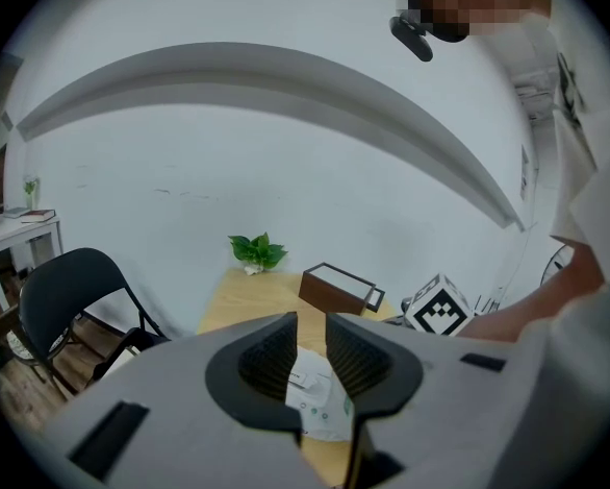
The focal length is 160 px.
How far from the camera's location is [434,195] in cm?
67.2

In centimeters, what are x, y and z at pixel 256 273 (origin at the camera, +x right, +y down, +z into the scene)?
(-19.0, 11.5, 60.4)

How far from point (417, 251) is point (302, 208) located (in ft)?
2.24

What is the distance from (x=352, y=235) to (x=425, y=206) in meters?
0.45

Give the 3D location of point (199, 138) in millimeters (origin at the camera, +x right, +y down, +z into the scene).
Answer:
(-400, -388, 453)

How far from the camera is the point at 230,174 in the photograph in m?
0.52

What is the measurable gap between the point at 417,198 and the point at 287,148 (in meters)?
0.66

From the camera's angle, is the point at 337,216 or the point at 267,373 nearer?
the point at 267,373

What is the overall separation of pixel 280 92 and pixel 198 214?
563 mm

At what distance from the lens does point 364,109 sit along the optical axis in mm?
499

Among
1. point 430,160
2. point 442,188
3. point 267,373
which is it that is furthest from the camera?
point 442,188

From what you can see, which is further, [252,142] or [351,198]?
[351,198]

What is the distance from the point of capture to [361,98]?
0.45m

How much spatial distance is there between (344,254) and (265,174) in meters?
0.46

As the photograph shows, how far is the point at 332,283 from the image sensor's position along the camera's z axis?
0.47 m

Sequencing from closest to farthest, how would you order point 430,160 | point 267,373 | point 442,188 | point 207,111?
point 267,373 < point 207,111 < point 430,160 < point 442,188

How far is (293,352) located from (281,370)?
1.6cm

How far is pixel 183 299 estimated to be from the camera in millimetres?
627

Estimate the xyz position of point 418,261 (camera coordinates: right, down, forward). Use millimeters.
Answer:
(652, 104, 775)

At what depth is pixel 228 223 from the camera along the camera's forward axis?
0.57 meters

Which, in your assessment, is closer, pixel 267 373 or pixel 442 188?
pixel 267 373

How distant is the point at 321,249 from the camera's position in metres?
0.66

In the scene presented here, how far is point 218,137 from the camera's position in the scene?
1.525ft
